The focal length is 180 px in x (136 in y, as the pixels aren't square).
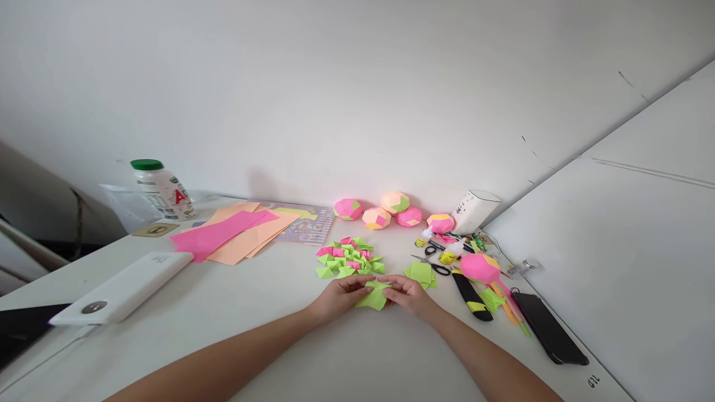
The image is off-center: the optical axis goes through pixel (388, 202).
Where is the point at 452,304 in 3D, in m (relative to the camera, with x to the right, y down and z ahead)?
(0.141, 0.298, 0.394)

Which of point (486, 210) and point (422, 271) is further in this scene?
point (486, 210)

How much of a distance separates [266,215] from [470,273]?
2.009ft

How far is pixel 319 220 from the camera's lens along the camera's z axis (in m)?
0.574

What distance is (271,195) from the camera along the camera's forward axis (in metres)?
0.627

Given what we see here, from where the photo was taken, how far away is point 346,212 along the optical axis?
561mm

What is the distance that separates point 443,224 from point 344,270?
361 millimetres

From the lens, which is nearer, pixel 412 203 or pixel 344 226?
pixel 344 226

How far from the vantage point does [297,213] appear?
58.5 cm

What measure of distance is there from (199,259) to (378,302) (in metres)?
0.401

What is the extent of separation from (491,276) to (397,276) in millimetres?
233

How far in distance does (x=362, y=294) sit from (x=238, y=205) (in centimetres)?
53.1

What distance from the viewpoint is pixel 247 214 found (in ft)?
1.740

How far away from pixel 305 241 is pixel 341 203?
17.6cm

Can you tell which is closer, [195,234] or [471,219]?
[195,234]

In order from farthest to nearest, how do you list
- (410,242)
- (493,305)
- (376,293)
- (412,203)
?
(412,203), (410,242), (493,305), (376,293)

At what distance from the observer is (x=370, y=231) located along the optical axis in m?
0.581

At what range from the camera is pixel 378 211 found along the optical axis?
0.547m

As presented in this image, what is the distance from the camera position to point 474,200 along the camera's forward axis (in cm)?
56.0

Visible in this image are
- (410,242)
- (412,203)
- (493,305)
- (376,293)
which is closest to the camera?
(376,293)

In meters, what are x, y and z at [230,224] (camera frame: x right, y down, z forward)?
(-0.429, 0.077, 0.485)

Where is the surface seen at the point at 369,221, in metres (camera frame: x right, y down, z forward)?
(-0.059, 0.073, 0.545)

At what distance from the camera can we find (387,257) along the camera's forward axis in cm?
48.6
